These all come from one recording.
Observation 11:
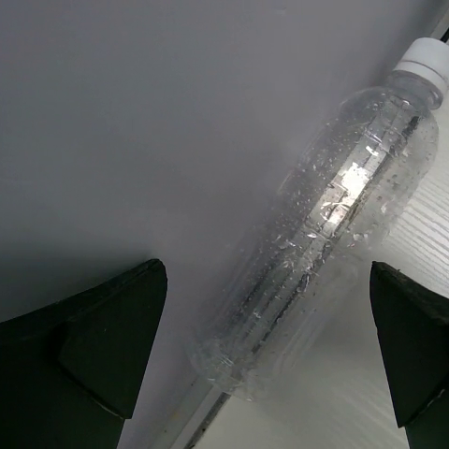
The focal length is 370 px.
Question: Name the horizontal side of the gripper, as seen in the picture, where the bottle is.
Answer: right

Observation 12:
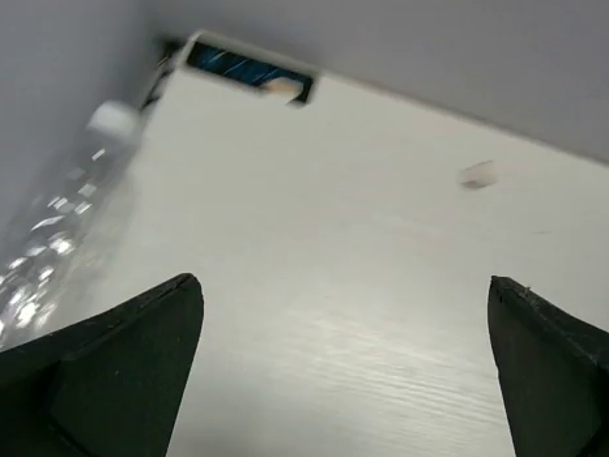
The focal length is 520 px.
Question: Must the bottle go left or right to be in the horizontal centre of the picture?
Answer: right

